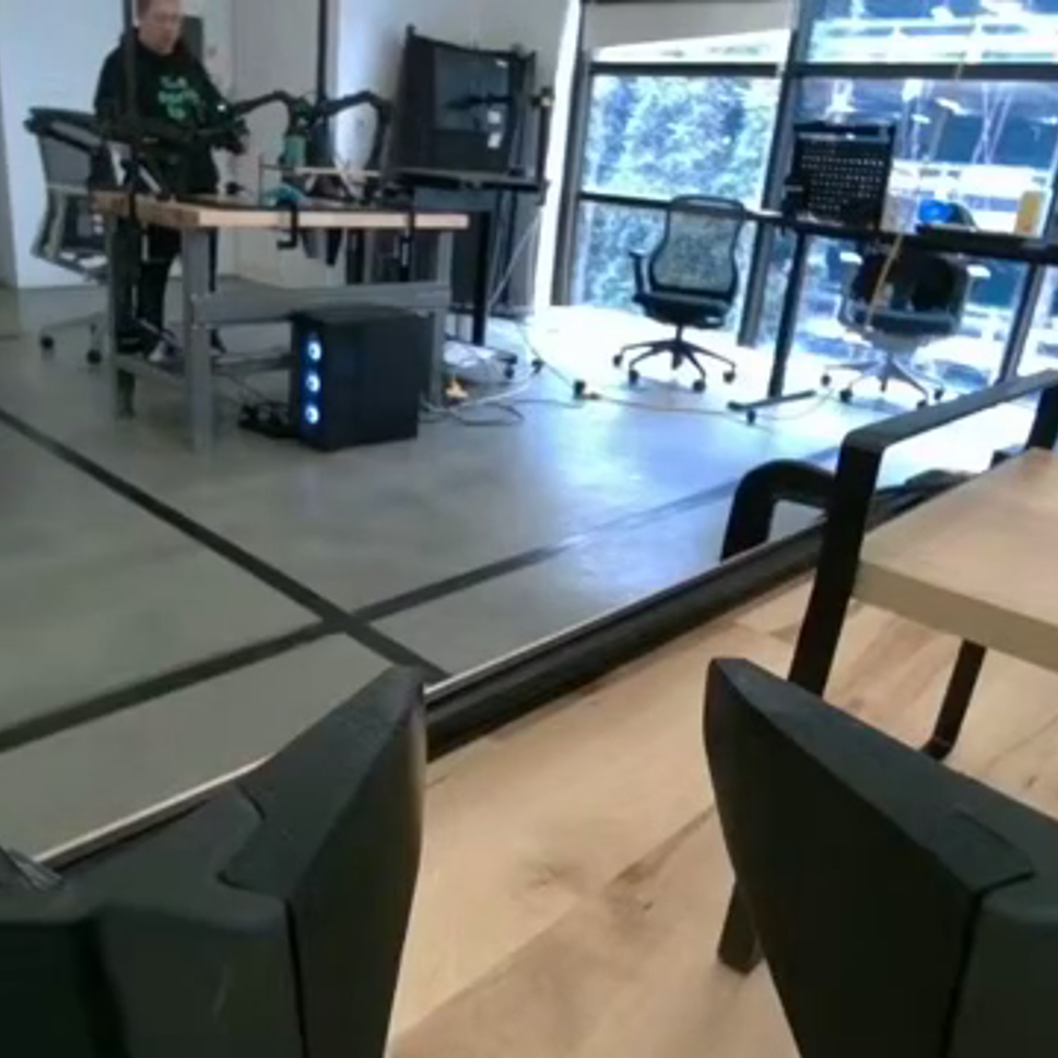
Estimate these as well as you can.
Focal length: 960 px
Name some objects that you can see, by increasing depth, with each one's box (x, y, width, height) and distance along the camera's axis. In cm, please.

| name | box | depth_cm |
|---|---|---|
| wooden workbench | [94, 191, 376, 41] | 302.8 |
| black computer tower | [291, 306, 144, 144] | 339.6 |
| black monitor | [391, 32, 144, 141] | 364.4 |
| black office chair | [838, 244, 132, 162] | 369.7 |
| black desk | [388, 168, 159, 179] | 382.0 |
| black office chair | [611, 197, 138, 194] | 472.2 |

